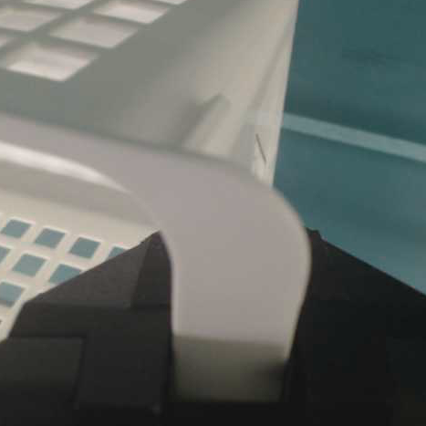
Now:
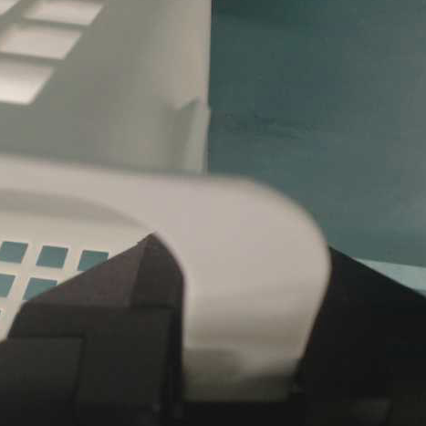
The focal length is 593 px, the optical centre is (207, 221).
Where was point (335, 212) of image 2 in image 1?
[415, 112]
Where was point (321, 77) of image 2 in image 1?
[415, 31]
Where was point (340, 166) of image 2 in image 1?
[421, 83]
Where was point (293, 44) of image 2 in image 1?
[402, 13]
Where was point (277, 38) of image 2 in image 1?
[395, 10]
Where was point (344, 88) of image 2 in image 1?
out of view
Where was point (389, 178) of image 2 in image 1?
out of view
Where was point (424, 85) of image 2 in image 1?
out of view
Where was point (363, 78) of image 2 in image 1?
out of view
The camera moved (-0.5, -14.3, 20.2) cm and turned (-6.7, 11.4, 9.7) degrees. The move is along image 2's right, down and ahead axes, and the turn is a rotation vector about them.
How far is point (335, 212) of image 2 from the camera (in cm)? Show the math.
In image 1: (415, 112)
Lens distortion: small
Corrected for the turn = (415, 112) rotated by (6.7, -11.4, -9.7) degrees = (268, 22)
Shift in y = 22 - 212 = -190 px
Pixels from centre = 22 - 221 = -199 px
Depth = (focal length · move down - pixels from centre · move ahead) / shift = (593 · (-14.3) - (-199) · 20.2) / (-190) = (-8479.9 - (-4019.8)) / (-190) = -4460.1 / (-190) = 23.5 cm
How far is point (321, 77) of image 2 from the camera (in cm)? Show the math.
In image 1: (415, 31)
Lens distortion: small
Corrected for the turn = (415, 31) rotated by (6.7, -11.4, -9.7) degrees = (256, -62)
Shift in y = -62 - 77 = -139 px
Pixels from centre = -62 - 221 = -283 px
Depth = (focal length · move down - pixels from centre · move ahead) / shift = (593 · (-14.3) - (-283) · 20.2) / (-139) = (-8479.9 - (-5716.6)) / (-139) = -2763.3 / (-139) = 19.9 cm
